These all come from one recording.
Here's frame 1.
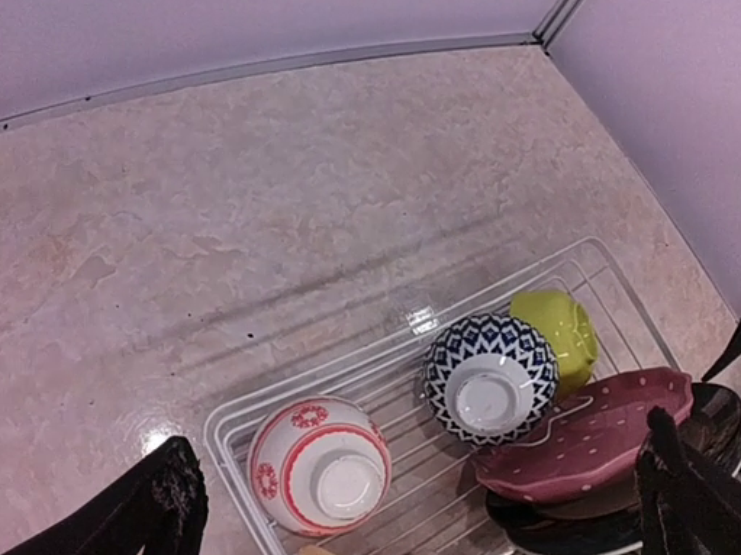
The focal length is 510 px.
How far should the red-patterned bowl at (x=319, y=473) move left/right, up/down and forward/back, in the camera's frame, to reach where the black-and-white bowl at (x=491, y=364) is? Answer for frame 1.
Right by 11.9 cm, up by 5.6 cm, forward by 6.8 cm.
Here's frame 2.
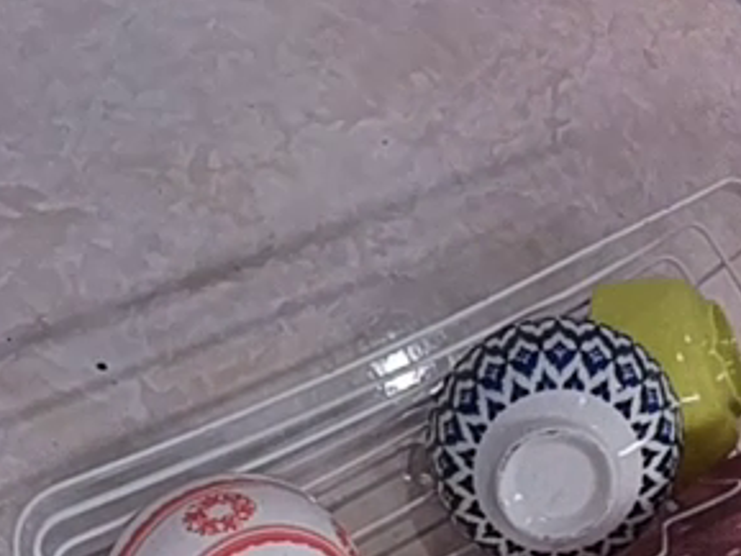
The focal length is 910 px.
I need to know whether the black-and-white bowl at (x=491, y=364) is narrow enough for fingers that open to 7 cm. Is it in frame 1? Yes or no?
No.
